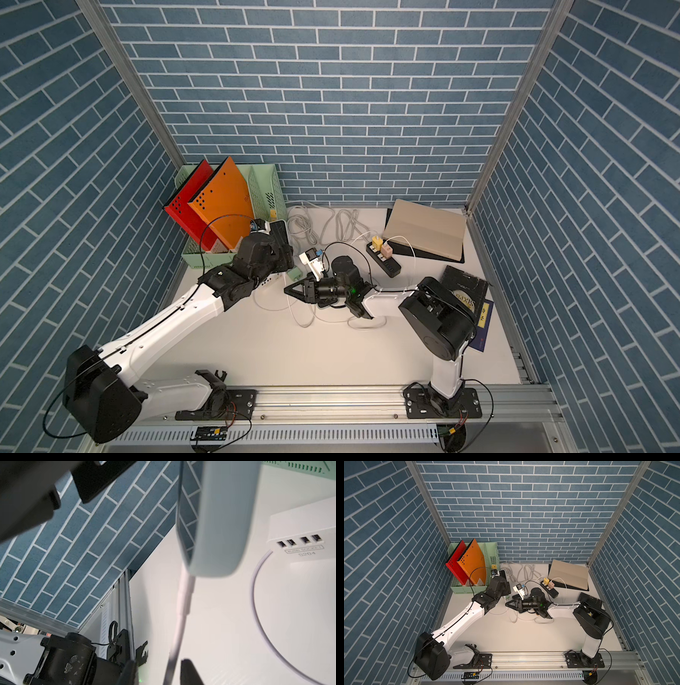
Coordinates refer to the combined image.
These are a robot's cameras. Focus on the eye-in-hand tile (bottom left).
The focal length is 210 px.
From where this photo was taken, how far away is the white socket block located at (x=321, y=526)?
Roughly 18.4 cm

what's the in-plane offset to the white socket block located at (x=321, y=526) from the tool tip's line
Right: 14.7 cm, up: 2.0 cm

